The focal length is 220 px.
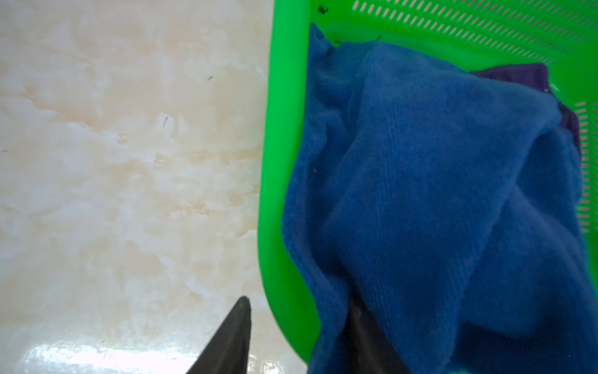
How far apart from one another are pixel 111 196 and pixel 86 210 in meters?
0.018

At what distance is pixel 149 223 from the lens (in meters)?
0.160

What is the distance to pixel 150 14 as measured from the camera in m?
0.167

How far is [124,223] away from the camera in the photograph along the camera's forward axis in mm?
156

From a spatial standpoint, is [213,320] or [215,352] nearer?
[215,352]

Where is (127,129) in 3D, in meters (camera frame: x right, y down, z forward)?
(-0.128, -0.040, 0.159)

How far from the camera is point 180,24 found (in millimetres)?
171

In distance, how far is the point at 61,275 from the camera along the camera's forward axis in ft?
0.479

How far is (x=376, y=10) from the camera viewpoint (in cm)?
17.4

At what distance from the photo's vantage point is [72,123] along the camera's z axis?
0.497 feet

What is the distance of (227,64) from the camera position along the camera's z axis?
0.178 meters

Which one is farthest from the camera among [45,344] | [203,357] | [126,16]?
[126,16]

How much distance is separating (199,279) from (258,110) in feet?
0.444

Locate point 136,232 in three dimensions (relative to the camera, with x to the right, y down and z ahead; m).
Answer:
(-0.120, 0.031, 0.158)

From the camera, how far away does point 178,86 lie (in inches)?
6.65

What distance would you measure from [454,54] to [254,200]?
0.735 feet

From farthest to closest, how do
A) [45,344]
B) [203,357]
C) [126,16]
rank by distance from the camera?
[126,16], [45,344], [203,357]

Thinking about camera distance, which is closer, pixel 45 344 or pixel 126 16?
pixel 45 344

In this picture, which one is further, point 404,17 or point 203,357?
point 404,17

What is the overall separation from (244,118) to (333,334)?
156 millimetres

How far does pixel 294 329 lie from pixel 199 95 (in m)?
0.168

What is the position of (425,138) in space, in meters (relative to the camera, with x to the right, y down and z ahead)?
(0.053, -0.019, 0.092)

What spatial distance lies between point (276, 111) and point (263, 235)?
0.047 m
